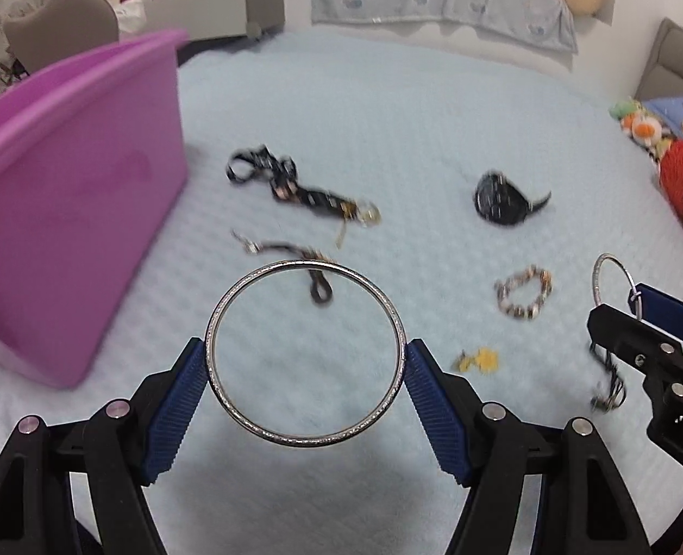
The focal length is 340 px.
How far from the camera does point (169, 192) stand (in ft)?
1.042

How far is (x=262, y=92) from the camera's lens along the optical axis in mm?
573

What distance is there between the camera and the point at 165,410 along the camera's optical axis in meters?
0.073

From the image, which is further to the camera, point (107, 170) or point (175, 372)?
point (107, 170)

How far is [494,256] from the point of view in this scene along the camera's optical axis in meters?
0.316

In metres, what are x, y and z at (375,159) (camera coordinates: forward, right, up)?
(0.417, 0.046, 0.153)

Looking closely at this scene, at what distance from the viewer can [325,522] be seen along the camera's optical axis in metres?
0.160

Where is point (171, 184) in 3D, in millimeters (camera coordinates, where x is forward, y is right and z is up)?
(322, -185, 101)

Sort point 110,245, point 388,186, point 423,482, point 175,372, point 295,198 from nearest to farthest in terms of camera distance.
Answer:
point 175,372
point 423,482
point 110,245
point 295,198
point 388,186

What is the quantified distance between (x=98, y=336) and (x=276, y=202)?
0.225 metres

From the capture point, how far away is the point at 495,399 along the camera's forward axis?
0.719 ft

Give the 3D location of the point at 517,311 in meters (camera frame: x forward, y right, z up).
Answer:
(0.268, 0.158, -0.032)

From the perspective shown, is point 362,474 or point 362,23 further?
point 362,23

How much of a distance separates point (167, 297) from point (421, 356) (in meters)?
0.228

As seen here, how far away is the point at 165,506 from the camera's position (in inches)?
5.94

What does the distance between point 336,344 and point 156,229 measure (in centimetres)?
21.6

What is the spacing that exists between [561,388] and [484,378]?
78 millimetres

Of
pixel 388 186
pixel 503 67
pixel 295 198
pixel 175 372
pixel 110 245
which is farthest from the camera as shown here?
pixel 503 67

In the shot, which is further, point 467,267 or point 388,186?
point 388,186

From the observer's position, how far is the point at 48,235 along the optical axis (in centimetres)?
14.1

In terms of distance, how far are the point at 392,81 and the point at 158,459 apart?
2.590 ft

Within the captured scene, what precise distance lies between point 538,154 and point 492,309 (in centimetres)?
39.8

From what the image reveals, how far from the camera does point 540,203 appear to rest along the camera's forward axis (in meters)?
0.364
